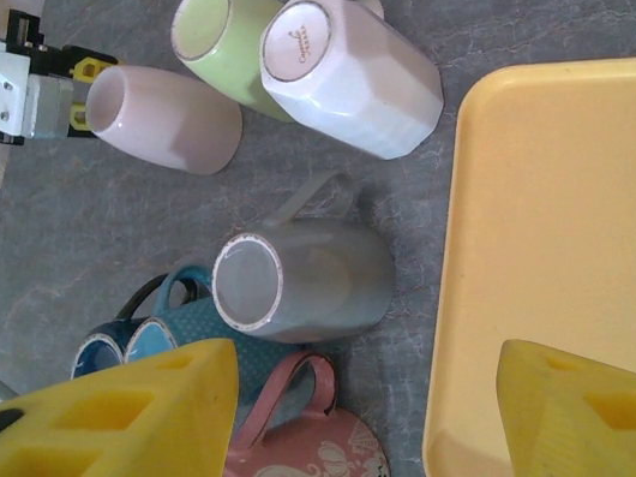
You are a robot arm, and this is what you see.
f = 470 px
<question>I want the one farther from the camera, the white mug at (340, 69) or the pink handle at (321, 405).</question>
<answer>the pink handle</answer>
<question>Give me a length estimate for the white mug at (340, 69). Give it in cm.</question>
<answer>approximately 12.5 cm</answer>
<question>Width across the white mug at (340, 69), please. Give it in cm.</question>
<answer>approximately 7.6 cm</answer>
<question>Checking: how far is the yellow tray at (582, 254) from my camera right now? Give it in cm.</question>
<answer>approximately 26.4 cm</answer>
